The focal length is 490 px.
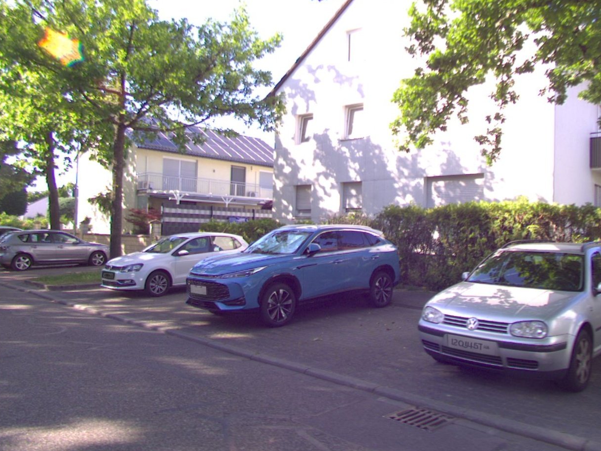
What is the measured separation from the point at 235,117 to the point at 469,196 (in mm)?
7451

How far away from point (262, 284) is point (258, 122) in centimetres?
833

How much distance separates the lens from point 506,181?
13.3 m

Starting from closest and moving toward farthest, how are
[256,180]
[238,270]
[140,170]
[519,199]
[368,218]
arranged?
1. [238,270]
2. [519,199]
3. [368,218]
4. [140,170]
5. [256,180]

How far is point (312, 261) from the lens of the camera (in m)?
8.60

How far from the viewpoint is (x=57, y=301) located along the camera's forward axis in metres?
11.6

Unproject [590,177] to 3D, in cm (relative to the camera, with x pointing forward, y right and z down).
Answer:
(1485, 918, -149)

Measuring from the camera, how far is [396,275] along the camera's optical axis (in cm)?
1021

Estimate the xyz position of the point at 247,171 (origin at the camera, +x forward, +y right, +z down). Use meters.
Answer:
(35.59, -3.77, -3.76)

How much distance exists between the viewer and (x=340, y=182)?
17697mm

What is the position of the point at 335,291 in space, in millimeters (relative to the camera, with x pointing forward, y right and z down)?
(8950, 643, 1162)

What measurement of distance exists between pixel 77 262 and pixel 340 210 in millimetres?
10581

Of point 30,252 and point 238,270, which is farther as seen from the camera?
point 30,252

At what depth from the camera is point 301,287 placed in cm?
834

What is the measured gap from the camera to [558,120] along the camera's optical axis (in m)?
12.6

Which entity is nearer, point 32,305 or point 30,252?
point 32,305

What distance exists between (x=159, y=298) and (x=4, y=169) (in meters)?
20.6

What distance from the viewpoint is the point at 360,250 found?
31.7 ft

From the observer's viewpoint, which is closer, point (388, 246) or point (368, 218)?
point (388, 246)

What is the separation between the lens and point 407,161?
15.7 metres

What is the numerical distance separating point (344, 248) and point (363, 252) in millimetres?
560

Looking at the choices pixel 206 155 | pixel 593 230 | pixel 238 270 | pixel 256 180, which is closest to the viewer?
pixel 238 270

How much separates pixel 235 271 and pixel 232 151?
28805mm
